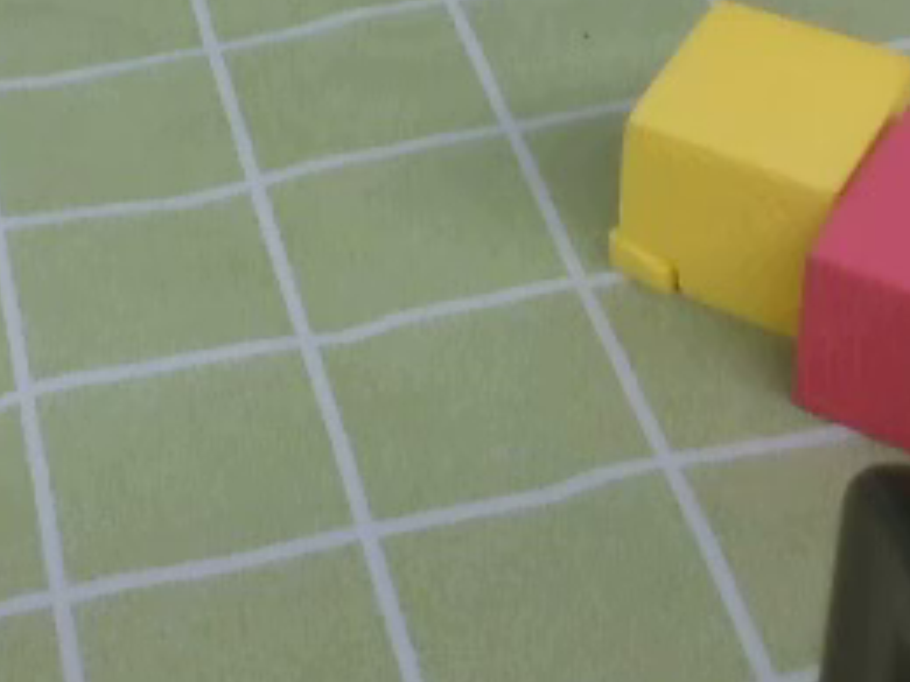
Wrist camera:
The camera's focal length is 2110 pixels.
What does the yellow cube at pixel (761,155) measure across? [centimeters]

3.5 cm

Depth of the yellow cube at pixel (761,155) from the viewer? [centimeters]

33.2 cm

